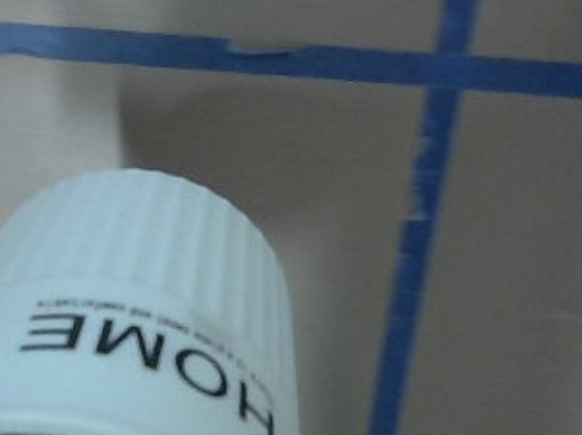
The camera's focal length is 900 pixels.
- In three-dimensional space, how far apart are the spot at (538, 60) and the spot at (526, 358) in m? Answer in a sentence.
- The Euclidean distance from the spot at (538, 60) to the spot at (526, 358) measures 0.095m.
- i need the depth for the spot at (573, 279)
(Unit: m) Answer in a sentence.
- Looking through the camera, the spot at (573, 279) is about 0.285m away.
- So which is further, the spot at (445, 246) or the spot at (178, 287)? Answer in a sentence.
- Between the spot at (445, 246) and the spot at (178, 287), the one lying at greater depth is the spot at (445, 246).
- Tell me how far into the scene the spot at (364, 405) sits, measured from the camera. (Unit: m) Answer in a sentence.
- The estimated depth of the spot at (364, 405) from the camera is 0.303m.
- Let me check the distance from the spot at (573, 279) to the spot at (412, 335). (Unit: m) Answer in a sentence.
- Going straight from the spot at (573, 279) to the spot at (412, 335) covers 0.052m.
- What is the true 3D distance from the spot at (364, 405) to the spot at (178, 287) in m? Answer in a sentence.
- Between the spot at (364, 405) and the spot at (178, 287), the distance is 0.162m.
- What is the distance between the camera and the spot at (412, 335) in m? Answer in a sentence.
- The distance between the lens and the spot at (412, 335) is 0.294m.
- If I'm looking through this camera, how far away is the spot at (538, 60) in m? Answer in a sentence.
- Relative to the camera, the spot at (538, 60) sits at a depth of 0.264m.
